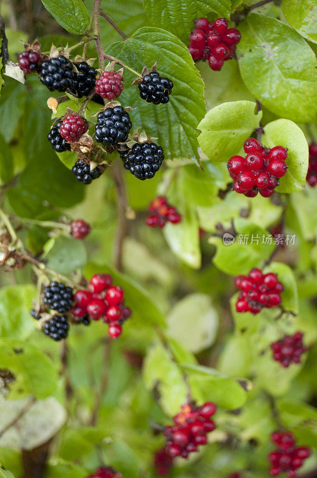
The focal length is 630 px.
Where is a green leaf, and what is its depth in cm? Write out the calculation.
Position in the image: (181, 97)
Endpoints: (142, 28), (187, 156)
Size in the image = √((187 - 142)² + (156 - 28)²) = 136 px
Real size ≈ 6.8 cm
Depth = focal length · real size / size in the image = 630 · 6.8 / 136 = 31.5 cm
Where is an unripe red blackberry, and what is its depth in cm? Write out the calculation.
Position in the image: (109, 85)
Endpoints: (102, 97), (116, 71)
Size in the image = √((116 - 102)² + (97 - 71)²) = 30 px
Real size ≈ 1.3 cm
Depth = focal length · real size / size in the image = 630 · 1.3 / 30 = 27.3 cm
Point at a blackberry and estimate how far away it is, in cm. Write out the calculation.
Position in the image: (143, 159)
Endpoints: (124, 165), (163, 154)
Size in the image = √((163 - 124)² + (165 - 154)²) = 41 px
Real size ≈ 1.9 cm
Depth = focal length · real size / size in the image = 630 · 1.9 / 41 = 29.2 cm
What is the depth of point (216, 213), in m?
0.40
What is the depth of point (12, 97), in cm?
38.0
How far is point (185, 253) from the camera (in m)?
0.43
